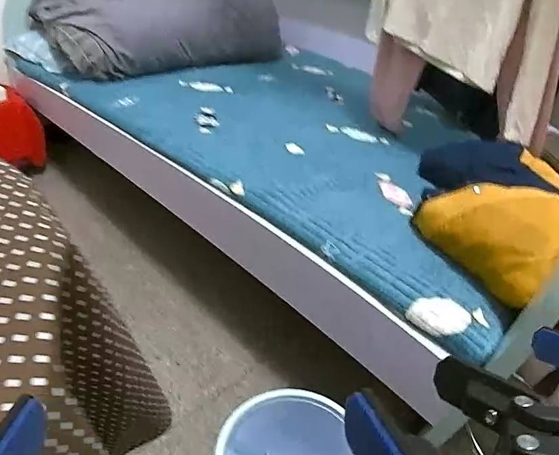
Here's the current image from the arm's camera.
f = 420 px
The point at (494, 161) from the dotted table at (28, 307), distance (millimetres)? Digits only.
Answer: 904
In this picture, how far from the camera is the dotted table at (28, 307) (millimetres)? Digits only.
Answer: 166
What is the distance between the camera and the point at (288, 340) (millimetres)? Digits only.
Answer: 1066
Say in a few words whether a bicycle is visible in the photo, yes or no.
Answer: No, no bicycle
Work out how far the point at (250, 89) is from the camera's viewpoint. [millimetres] Digits only.
Answer: 1309
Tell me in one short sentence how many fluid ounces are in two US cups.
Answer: Two US cups contain 16 US fluid ounces.
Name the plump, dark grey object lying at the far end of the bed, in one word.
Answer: Pillow
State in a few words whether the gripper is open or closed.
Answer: It is open
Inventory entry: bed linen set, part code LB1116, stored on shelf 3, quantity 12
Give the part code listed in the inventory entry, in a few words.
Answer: LB1116
